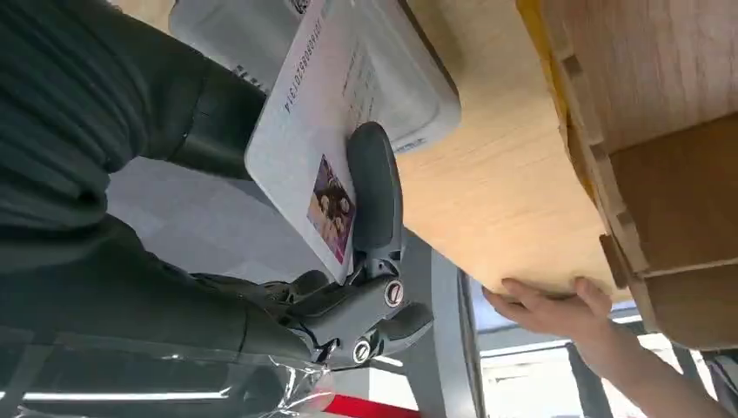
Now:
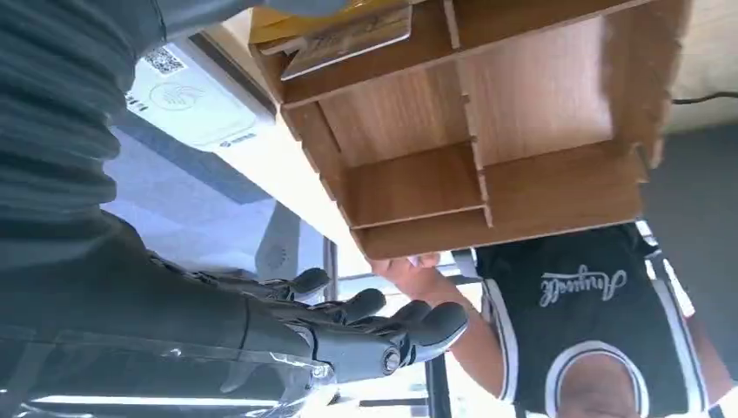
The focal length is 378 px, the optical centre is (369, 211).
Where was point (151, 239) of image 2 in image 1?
hidden
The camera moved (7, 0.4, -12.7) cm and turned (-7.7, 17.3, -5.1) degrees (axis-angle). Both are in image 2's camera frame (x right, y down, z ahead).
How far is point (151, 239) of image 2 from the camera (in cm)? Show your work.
Same point in image 1: hidden, so can't triangulate
Depth ≈ 261.8 cm
